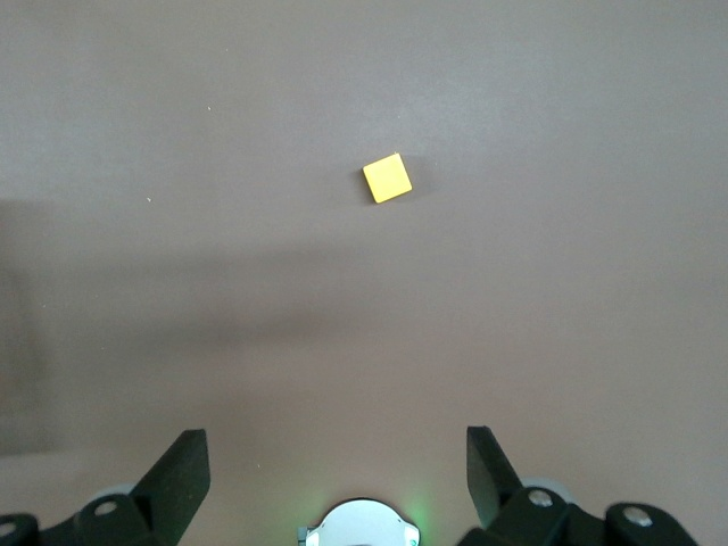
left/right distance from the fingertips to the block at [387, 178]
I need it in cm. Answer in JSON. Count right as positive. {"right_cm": 4.1}
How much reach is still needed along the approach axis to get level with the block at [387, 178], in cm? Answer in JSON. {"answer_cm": 41.8}
